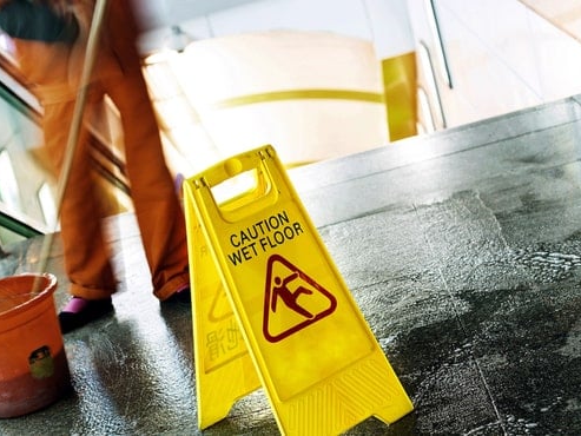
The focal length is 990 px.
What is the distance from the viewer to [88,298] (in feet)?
11.7

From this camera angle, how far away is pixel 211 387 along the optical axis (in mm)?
2554

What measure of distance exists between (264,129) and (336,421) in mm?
14224

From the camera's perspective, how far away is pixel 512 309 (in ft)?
9.25

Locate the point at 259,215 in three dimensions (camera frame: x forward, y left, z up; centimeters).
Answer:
(241, 7, 1)

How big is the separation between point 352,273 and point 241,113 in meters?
13.9

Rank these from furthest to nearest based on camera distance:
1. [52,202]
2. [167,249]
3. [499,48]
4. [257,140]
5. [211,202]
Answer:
[257,140] > [499,48] > [52,202] > [167,249] > [211,202]

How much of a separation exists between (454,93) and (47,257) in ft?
21.1

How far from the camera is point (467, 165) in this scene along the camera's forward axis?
167 inches

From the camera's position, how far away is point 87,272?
3.55 metres

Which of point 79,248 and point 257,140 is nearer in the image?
point 79,248

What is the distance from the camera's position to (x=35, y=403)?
293 cm

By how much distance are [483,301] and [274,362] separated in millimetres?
875

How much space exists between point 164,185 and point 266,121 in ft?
42.6

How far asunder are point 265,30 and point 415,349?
1589 centimetres

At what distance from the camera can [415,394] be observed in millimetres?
2497

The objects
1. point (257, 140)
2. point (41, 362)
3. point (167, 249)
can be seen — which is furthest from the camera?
point (257, 140)

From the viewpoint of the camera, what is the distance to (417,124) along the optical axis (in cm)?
1430

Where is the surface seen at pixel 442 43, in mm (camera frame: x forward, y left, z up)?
(8102, -1227, 1415)

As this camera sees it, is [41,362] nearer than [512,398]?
No

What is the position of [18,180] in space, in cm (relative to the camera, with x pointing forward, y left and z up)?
(574, 159, 22)

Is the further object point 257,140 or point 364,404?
point 257,140

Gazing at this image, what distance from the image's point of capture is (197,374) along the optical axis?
2.54 m
